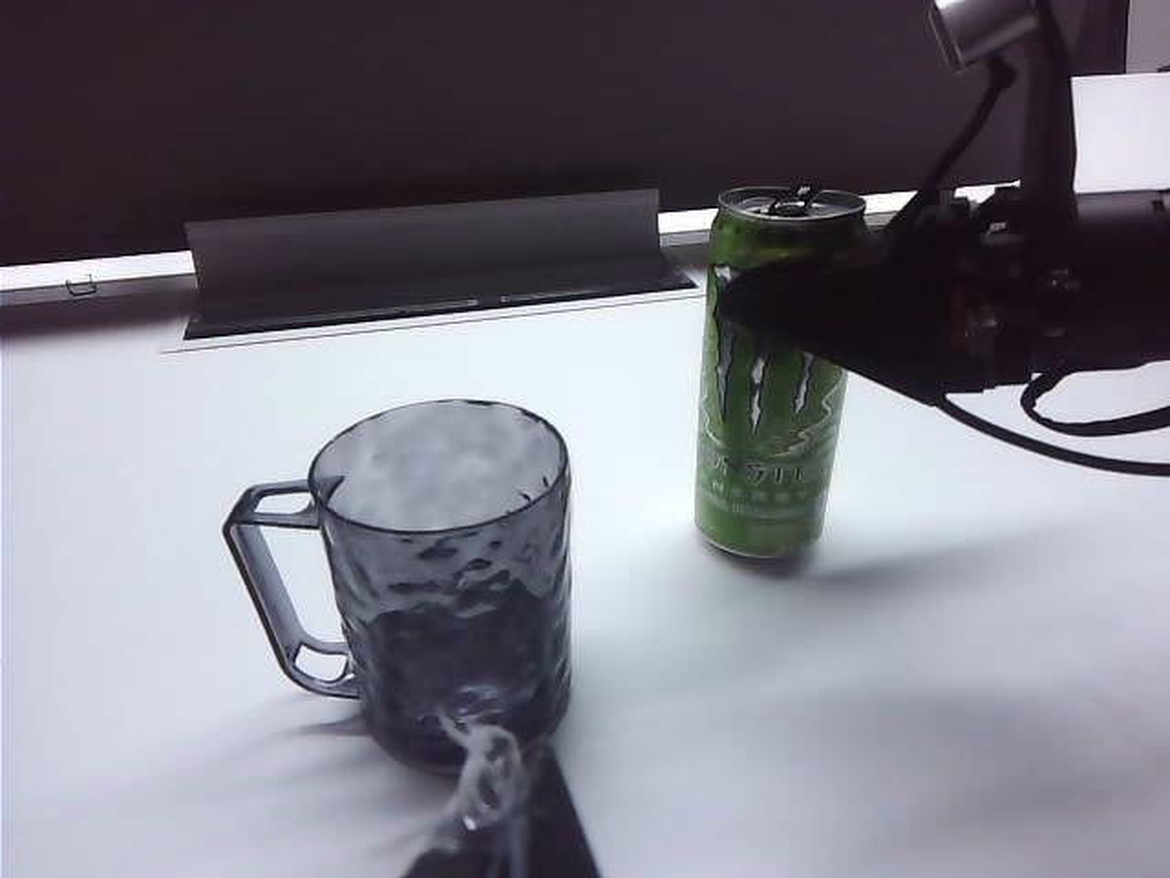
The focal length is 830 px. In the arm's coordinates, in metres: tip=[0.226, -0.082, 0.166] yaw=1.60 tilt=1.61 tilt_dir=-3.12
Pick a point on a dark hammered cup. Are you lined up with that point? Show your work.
Dark hammered cup: at (450, 556)
Where the gripper would land, going straight down: below the image
Error right in the image ≈ -0.035 m
Error up in the image ≈ 0.118 m
Image right, in the arm's axes = (cos(yaw), sin(yaw)) = (cos(1.60), sin(1.60)) = (-0.029, 1.000)
Image up, in the arm's axes = (-sin(yaw), cos(yaw)) = (-1.000, -0.029)
Move = error right · image right + error up · image up = -0.035 · (-0.029, 1.000) + 0.118 · (-1.000, -0.029) = (-0.117, -0.038) m
Target = tip + move = (0.226, -0.082) + (-0.117, -0.038) = (0.109, -0.120) m
Length of the move = √((-0.117)² + (-0.038)²) = 0.123 m
Lined up (within 0.02 m)? 0.123 ≥ 0.02, so no
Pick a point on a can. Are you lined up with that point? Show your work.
Can: at (765, 450)
Where the gripper would land, going straight down: below the image
Error right in the image ≈ 0.069 m
Error up in the image ≈ 0.222 m
Image right, in the arm's axes = (cos(yaw), sin(yaw)) = (cos(1.60), sin(1.60)) = (-0.029, 1.000)
Image up, in the arm's axes = (-sin(yaw), cos(yaw)) = (-1.000, -0.029)
Move = error right · image right + error up · image up = 0.069 · (-0.029, 1.000) + 0.222 · (-1.000, -0.029) = (-0.224, 0.063) m
Target = tip + move = (0.226, -0.082) + (-0.224, 0.063) = (0.002, -0.019) m
Length of the move = √((-0.224)² + 0.063²) = 0.233 m
Lined up (within 0.02 m)? 0.233 ≥ 0.02, so no
